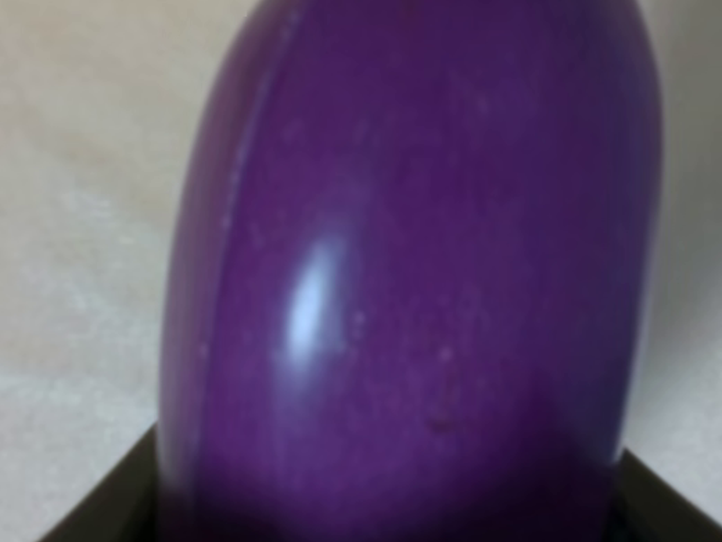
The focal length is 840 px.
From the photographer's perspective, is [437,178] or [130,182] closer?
[437,178]

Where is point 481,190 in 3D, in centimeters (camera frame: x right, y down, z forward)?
(1.0, -0.7, 6.9)

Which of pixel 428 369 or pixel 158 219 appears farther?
pixel 158 219

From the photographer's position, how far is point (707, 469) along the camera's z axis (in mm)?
264

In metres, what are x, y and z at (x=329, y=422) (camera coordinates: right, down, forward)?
(-0.003, 0.013, 0.072)

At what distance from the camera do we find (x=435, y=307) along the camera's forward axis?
0.231 ft

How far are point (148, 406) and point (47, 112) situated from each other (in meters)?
0.09

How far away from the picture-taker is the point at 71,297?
0.776ft

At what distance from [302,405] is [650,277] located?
16.8 centimetres

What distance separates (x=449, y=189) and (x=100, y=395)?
20.5cm

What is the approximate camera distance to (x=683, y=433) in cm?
25.8

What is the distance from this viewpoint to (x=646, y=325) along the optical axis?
0.732ft

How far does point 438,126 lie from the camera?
6.8 centimetres

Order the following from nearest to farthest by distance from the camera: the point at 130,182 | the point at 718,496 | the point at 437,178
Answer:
the point at 437,178 → the point at 130,182 → the point at 718,496

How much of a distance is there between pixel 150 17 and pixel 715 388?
0.19 metres

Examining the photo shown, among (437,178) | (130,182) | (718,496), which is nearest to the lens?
(437,178)

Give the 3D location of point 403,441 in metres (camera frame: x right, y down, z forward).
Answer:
(0.004, 0.015, 0.073)

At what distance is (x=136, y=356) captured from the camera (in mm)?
245

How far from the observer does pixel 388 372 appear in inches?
2.80

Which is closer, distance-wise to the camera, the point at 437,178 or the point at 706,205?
the point at 437,178

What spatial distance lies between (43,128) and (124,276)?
0.04 m

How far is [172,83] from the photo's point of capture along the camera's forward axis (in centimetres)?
21.2
